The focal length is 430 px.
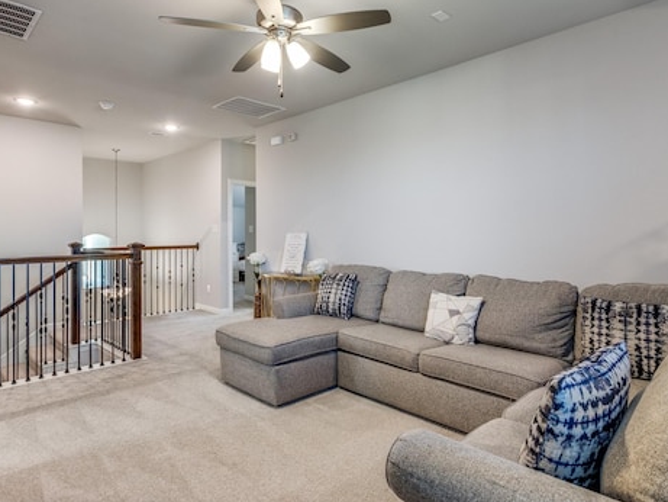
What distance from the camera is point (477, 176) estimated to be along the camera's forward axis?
11.8 ft

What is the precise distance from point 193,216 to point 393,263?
14.0 feet

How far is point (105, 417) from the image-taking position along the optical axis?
303 cm

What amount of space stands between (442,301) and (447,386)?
719mm

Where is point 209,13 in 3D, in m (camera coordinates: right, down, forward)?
(-0.84, -1.60, 2.81)

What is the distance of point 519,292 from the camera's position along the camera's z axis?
3048mm

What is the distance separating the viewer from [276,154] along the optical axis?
5.66m

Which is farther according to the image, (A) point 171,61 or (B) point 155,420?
(A) point 171,61

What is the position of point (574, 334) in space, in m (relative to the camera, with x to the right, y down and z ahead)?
(1.56, 0.53, 2.82)

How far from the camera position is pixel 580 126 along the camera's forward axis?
3.05 meters

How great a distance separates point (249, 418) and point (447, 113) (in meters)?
2.96

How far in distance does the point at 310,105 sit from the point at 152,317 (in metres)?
4.01

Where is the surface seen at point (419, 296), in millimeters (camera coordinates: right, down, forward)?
(708, 371, 3575)

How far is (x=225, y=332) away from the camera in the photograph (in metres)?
3.52

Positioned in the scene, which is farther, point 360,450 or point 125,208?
point 125,208

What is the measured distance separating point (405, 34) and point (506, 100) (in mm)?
1004

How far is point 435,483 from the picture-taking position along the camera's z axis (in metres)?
1.19

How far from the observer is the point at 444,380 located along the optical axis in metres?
2.81

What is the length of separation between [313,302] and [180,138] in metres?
3.90

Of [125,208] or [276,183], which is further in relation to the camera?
[125,208]

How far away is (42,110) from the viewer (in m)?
4.98

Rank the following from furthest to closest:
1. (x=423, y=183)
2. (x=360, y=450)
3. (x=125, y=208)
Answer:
(x=125, y=208) > (x=423, y=183) > (x=360, y=450)

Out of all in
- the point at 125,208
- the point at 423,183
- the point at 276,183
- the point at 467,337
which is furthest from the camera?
the point at 125,208
